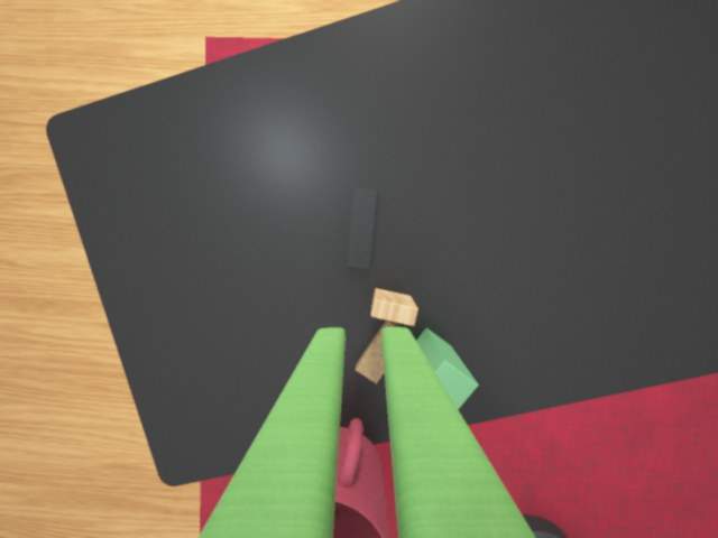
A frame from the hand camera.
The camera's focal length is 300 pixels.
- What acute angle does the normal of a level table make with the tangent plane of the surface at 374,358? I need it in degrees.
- roughly 89°
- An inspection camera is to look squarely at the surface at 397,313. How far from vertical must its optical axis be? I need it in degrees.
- roughly 0°
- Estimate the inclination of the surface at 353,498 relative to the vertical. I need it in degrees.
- roughly 1°
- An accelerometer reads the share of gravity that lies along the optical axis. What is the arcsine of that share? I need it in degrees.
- roughly 84°
